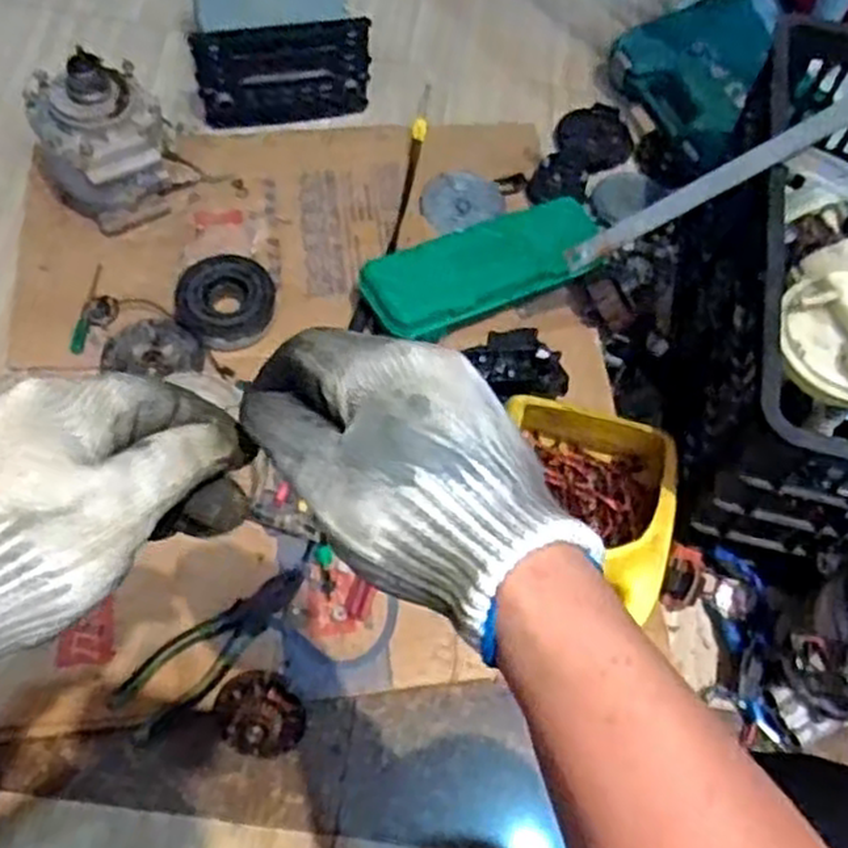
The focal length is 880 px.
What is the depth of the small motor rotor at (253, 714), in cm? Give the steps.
Opposite edges: (212, 714), (306, 714)
Real size parallel to the image plane ≈ 8.0 cm
Size in the image = 306 - 212 = 94 px
Distance = focal length × real size / size in the image = 880 × 8.0 / 94 = 74.9 cm
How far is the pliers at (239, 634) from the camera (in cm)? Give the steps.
Opposite edges: (123, 702), (289, 569)
Real size parallel to the image plane ≈ 19.0 cm
Size in the image = √((289 - 123)² + (702 - 569)²) = 213 px
Distance = focal length × real size / size in the image = 880 × 19.0 / 213 = 78.5 cm
